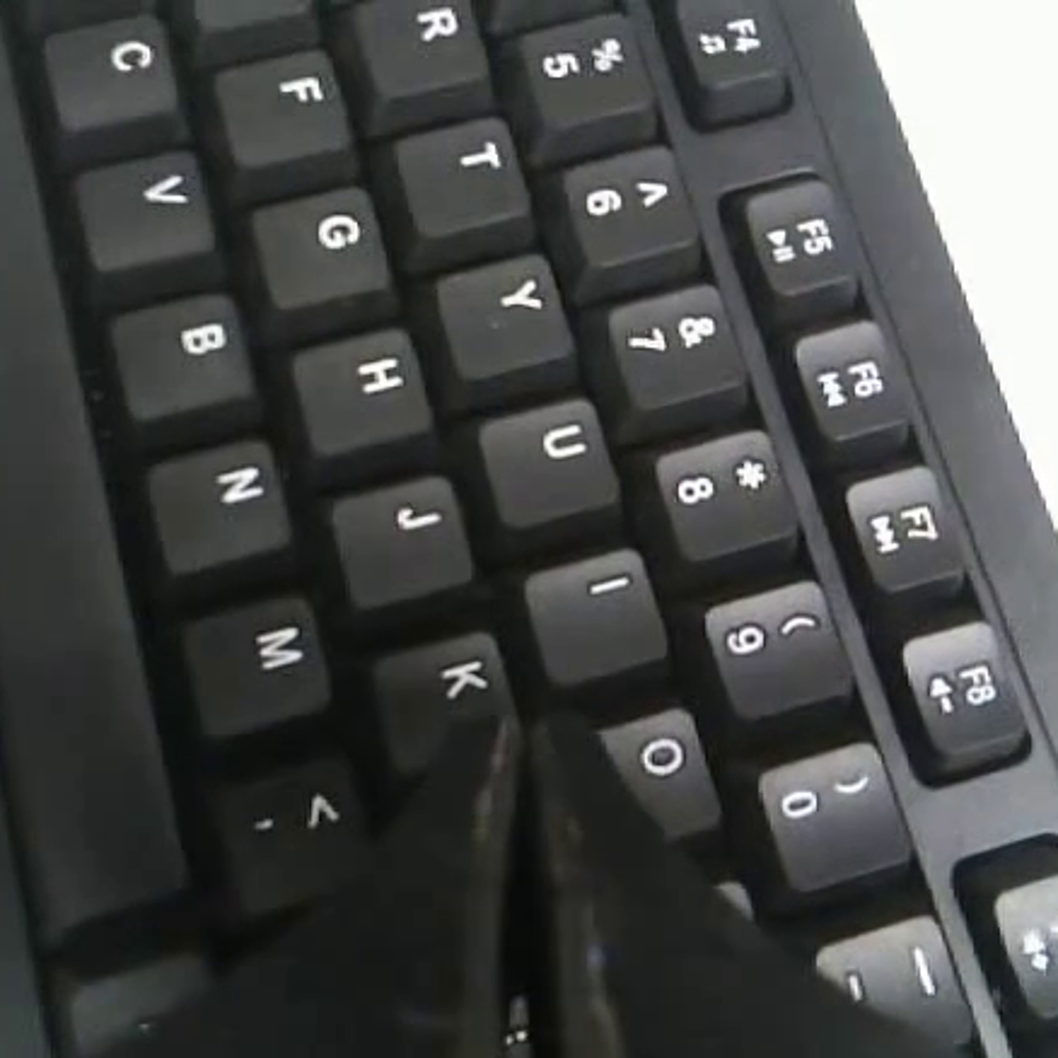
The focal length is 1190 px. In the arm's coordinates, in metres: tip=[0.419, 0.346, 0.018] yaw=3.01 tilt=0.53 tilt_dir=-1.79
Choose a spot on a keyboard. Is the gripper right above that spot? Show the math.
Keyboard: pixel (351, 380)
Spot straight below the gripper: (515, 857)
Offset right in the picture ≈ -0.020 m
Offset up in the picture ≈ 0.054 m
Picture right, in the arm's axes = (cos(yaw), sin(yaw)) = (cos(3.01), sin(3.01)) = (-0.991, 0.131)
Picture up, in the arm's axes = (-sin(yaw), cos(yaw)) = (-0.131, -0.991)
Move = offset right × picture right + offset up × picture up = -0.020 × (-0.991, 0.131) + 0.054 × (-0.131, -0.991) = (0.013, -0.056) m
Target = tip + move = (0.419, 0.346) + (0.013, -0.056) = (0.432, 0.290) m
Length of the move = √(0.013² + (-0.056)²) = 0.057 m
Lined up (within 0.02 m)? 0.057 ≥ 0.02, so no
